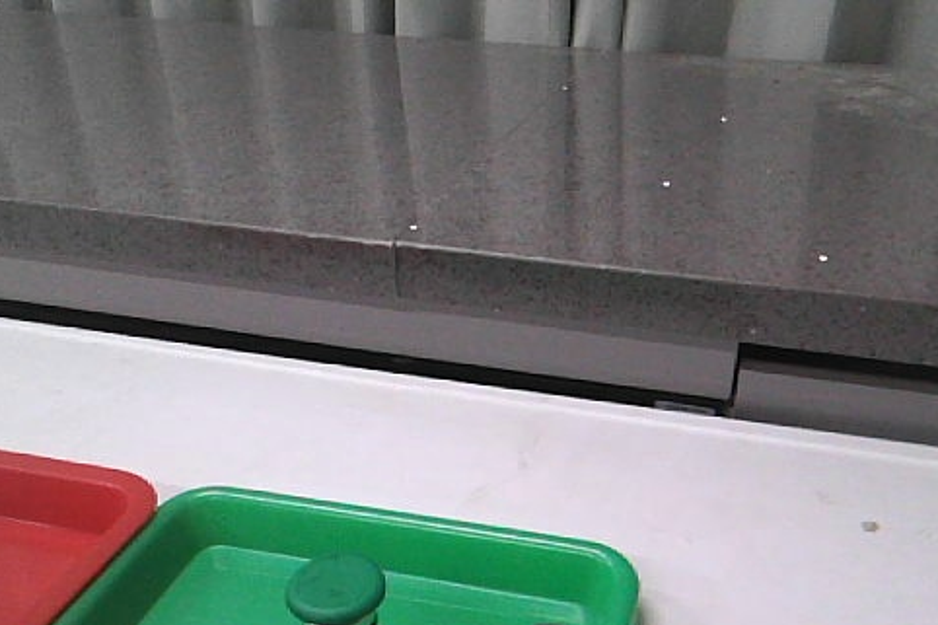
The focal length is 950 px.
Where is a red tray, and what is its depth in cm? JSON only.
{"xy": [4, 534], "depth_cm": 51.6}
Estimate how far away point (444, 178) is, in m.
0.71
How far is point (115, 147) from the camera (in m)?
0.79
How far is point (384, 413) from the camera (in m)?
0.62
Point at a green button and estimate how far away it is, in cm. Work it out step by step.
Pixel: (333, 592)
Opposite edges: (286, 594), (383, 588)
Size in pixels = √((383 − 286)² + (594 − 588)²) = 97 px
Actual size ≈ 3.8 cm
Depth = focal length × actual size / size in pixels = 950 × 3.8 / 97 = 37.2 cm
